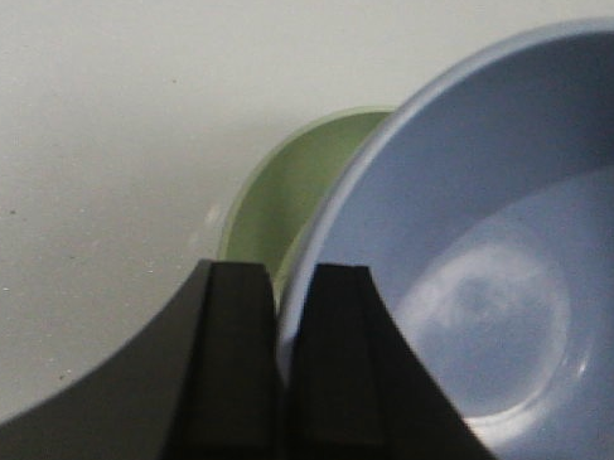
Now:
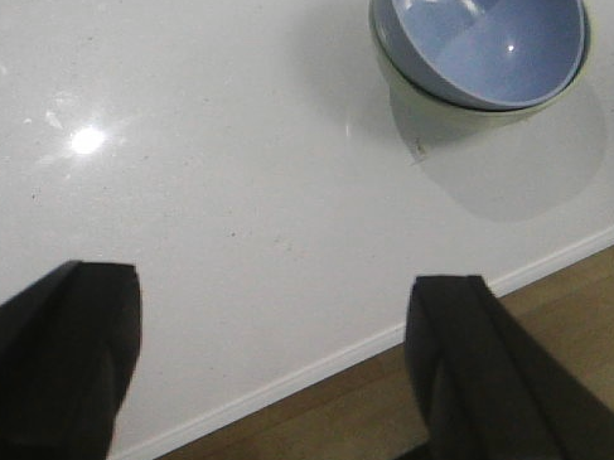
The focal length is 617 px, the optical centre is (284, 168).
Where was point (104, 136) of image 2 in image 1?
out of view
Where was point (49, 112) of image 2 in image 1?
out of view
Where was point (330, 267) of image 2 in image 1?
out of view
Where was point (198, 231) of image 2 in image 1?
out of view
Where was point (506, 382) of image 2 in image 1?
on the gripper
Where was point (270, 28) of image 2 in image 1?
[30, 254]
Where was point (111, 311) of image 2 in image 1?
on the gripper
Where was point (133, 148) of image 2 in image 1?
out of view
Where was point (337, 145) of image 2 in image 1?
hidden
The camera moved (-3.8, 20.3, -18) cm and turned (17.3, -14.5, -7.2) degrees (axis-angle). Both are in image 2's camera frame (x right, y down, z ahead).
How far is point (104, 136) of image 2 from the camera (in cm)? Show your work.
Match in image 1: out of view, so can't triangulate
Depth by eye ≈ 40.0 cm
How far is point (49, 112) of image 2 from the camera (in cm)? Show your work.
Match in image 1: out of view, so can't triangulate
Depth by eye ≈ 40.6 cm
